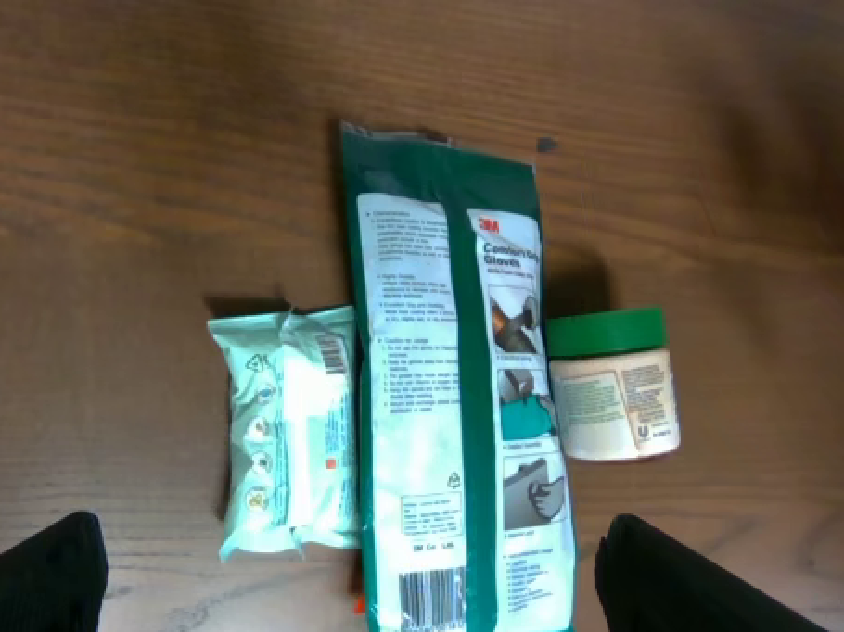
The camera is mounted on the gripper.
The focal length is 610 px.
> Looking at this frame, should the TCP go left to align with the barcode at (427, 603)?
no
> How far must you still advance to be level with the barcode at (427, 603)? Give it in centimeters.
roughly 13.5 cm
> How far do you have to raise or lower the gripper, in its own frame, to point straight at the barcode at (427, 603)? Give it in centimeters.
17.5 cm down
